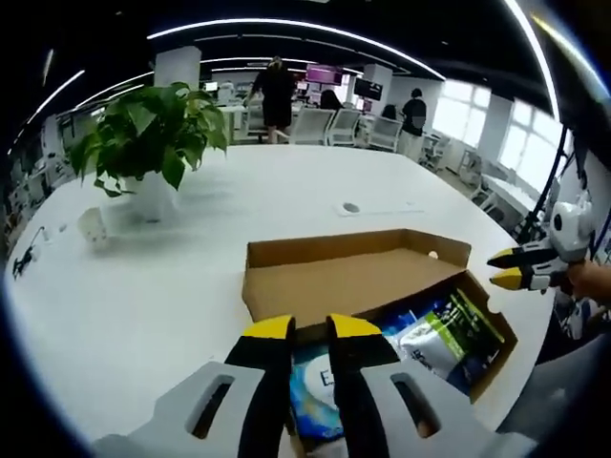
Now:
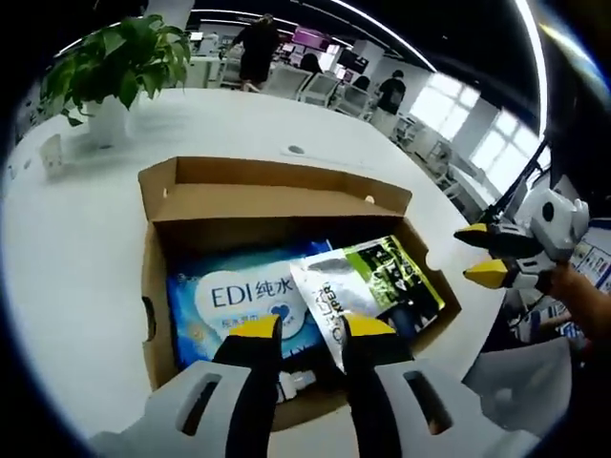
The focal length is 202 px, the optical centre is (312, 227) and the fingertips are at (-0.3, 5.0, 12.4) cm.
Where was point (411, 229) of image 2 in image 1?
[474, 280]
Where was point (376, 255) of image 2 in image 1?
[446, 310]
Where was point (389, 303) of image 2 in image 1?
[463, 353]
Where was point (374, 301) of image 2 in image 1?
[452, 355]
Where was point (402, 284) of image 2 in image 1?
[471, 333]
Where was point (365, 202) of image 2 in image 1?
[429, 258]
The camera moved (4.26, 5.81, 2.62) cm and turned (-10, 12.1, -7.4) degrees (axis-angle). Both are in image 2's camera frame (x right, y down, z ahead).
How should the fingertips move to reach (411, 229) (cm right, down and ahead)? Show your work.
In image 1: (474, 280)
Lens distortion: too large to triangulate
Estimated depth ≈ 24.5 cm
Right of the camera ≈ 13.1 cm
Down from the camera ≈ 0.3 cm
From the fingertips = (right, down, depth) - fingertips = (13.1, 0.3, 24.5) - (-0.3, 5.0, 12.4) = (13.4, -4.7, 12.1) cm
Between the fingers? no
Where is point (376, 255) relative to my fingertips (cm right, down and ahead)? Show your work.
In image 1: (446, 310)
Lens distortion: too large to triangulate
Estimated depth ≈ 21.6 cm
Right of the camera ≈ 7.1 cm
Down from the camera ≈ 3.1 cm
From the fingertips = (right, down, depth) - fingertips = (7.1, 3.1, 21.6) - (-0.3, 5.0, 12.4) = (7.4, -1.9, 9.2) cm
Between the fingers? no
